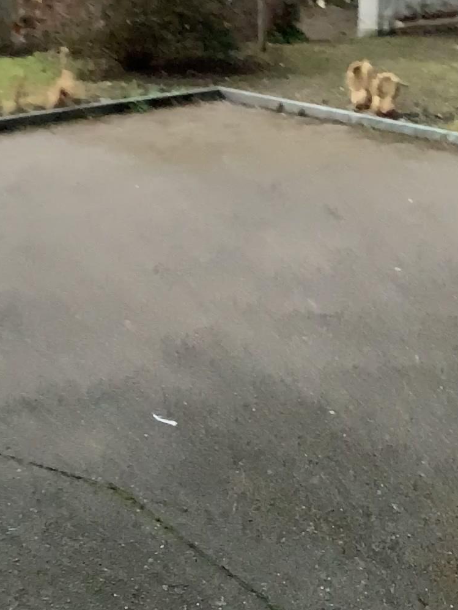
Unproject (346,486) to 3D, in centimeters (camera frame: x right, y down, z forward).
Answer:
(32, 49, 278)

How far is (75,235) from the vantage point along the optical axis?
4791 mm

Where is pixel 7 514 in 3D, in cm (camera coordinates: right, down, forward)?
(-58, 55, 261)

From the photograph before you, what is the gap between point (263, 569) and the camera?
2434 millimetres

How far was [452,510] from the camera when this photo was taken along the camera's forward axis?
106 inches

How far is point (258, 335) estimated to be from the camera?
3.71 metres

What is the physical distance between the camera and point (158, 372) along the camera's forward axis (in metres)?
3.43

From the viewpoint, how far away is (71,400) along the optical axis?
3229mm

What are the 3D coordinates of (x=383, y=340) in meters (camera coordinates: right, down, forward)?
(0.56, 0.13, 3.68)

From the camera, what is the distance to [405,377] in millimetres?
3409

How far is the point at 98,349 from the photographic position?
11.8ft

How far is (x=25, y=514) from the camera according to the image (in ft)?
8.58
